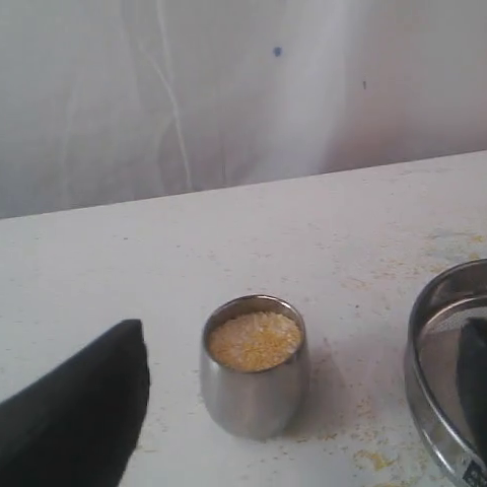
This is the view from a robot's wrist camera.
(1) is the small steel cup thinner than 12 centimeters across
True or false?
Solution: True
